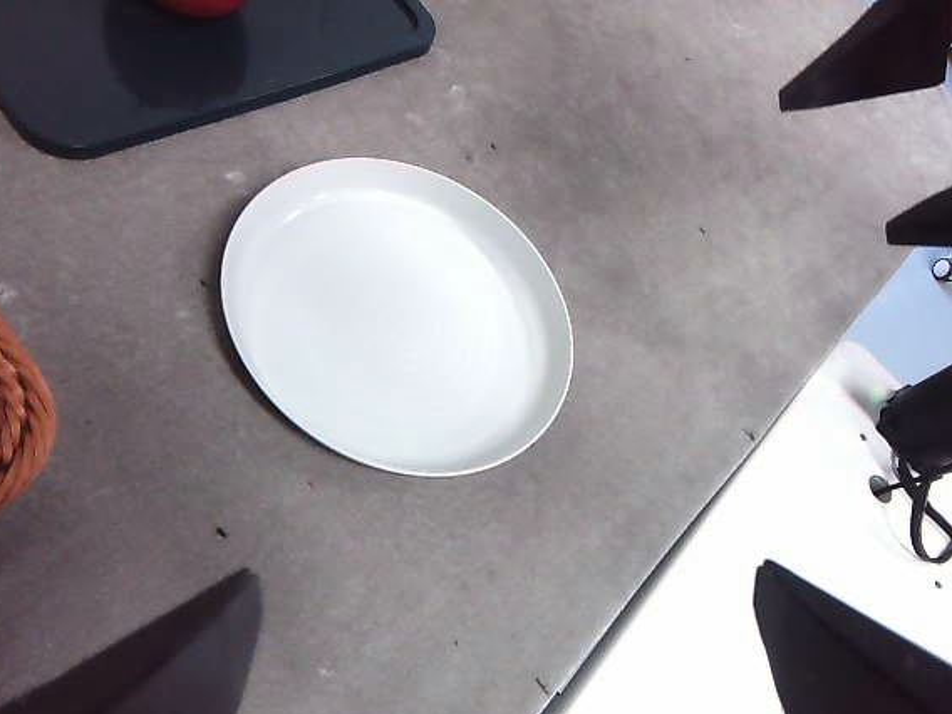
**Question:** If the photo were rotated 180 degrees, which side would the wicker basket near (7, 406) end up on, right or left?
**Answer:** Right.

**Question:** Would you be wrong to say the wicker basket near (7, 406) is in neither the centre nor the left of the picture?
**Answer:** Yes.

